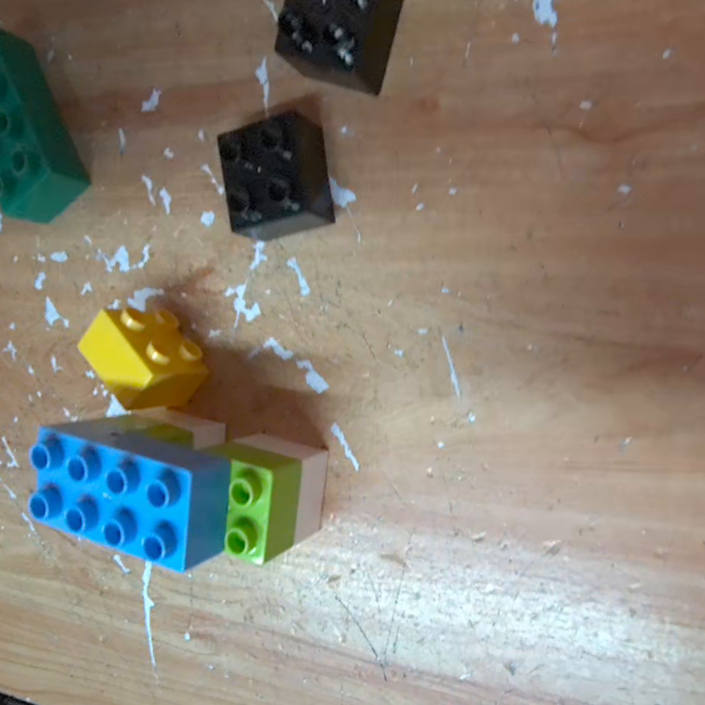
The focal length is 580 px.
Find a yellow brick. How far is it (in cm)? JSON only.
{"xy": [141, 355], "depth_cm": 21.1}
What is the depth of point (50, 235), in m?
0.26
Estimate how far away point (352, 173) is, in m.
0.21
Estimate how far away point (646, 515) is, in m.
0.19
